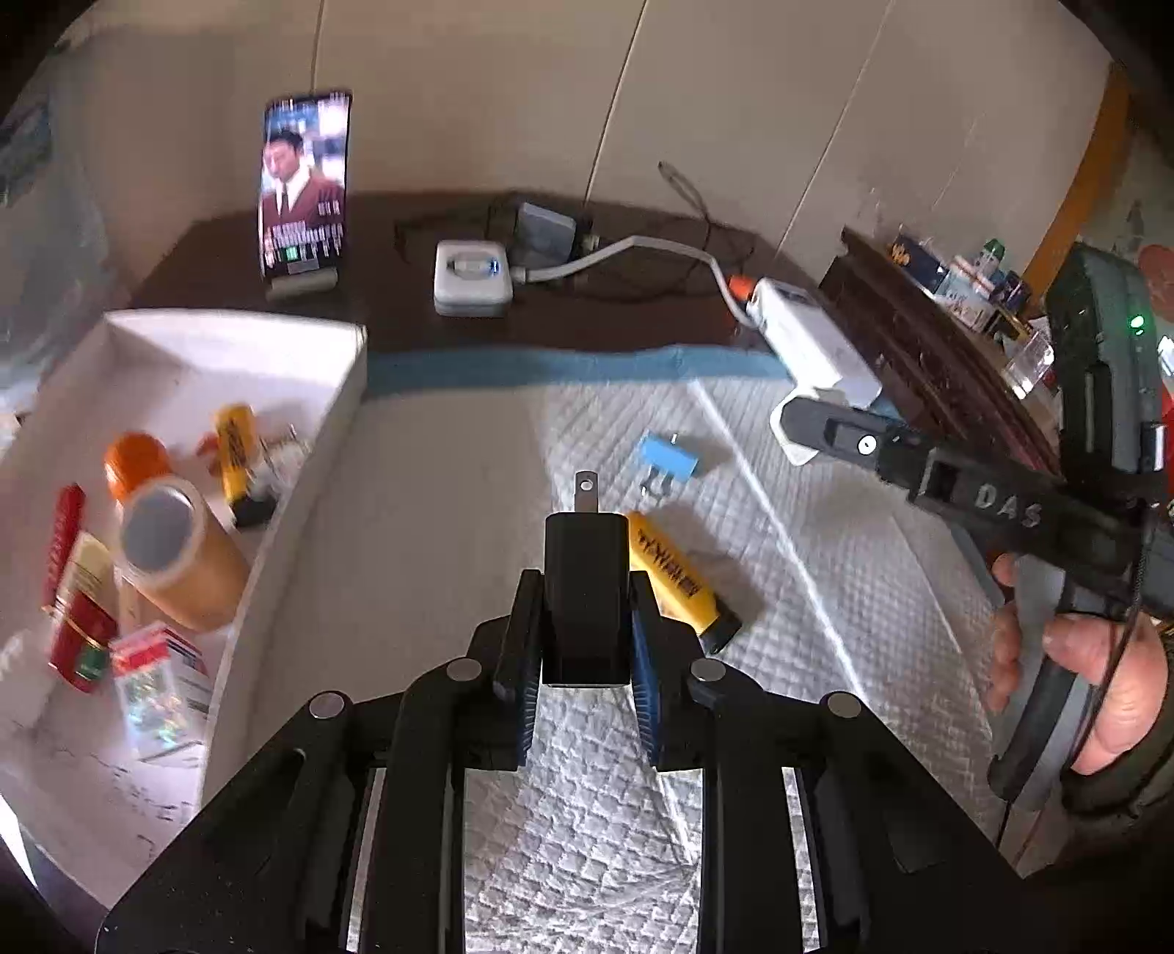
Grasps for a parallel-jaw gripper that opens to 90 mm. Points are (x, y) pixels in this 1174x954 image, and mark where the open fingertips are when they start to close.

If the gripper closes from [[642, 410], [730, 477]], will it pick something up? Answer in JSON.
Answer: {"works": false, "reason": "misses"}

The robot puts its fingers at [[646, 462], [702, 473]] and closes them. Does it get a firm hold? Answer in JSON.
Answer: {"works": false, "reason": "slips"}

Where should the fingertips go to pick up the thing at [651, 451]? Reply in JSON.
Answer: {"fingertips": [[652, 491], [677, 433]]}

